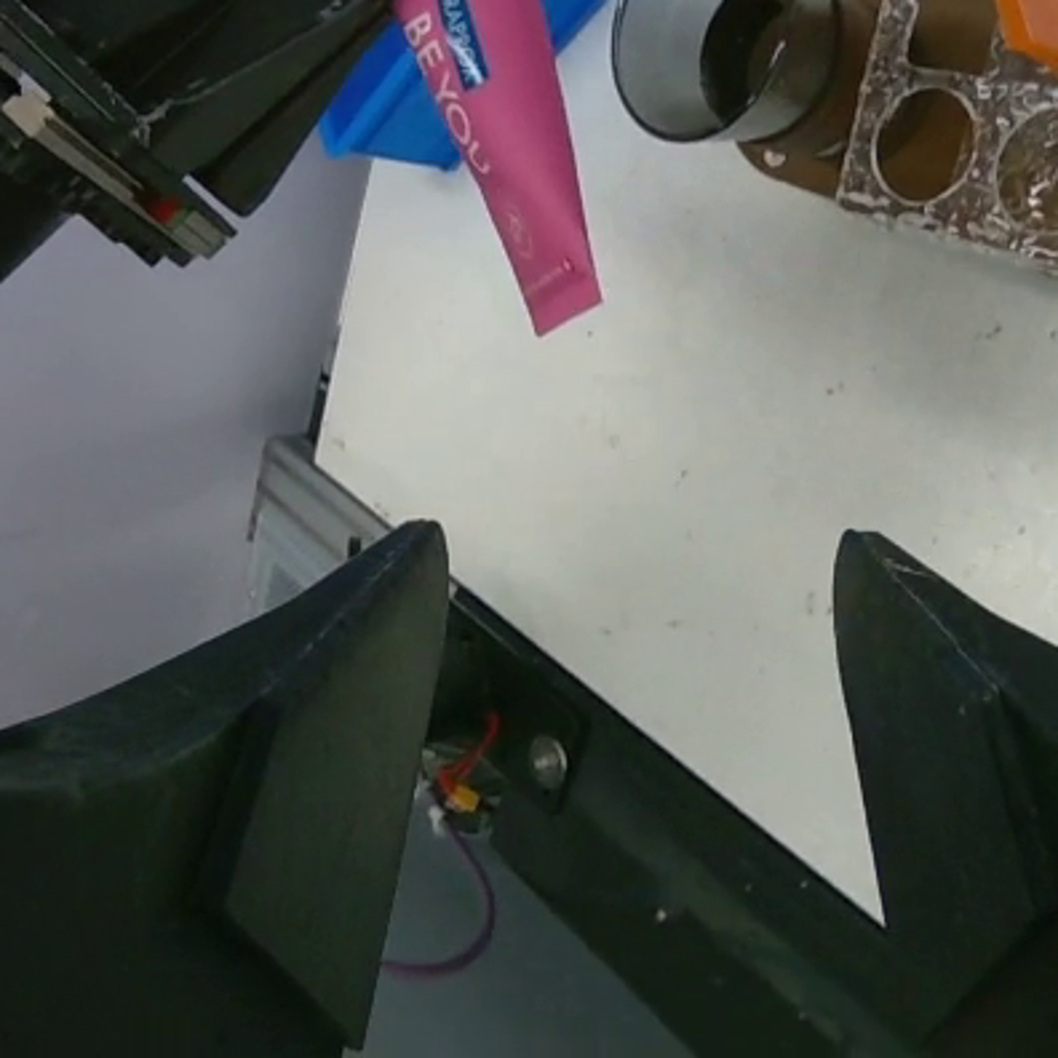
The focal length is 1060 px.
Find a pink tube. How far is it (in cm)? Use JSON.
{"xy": [476, 28], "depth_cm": 24.2}
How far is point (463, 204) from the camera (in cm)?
67.2
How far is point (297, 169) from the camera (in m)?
0.76
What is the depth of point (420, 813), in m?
0.71
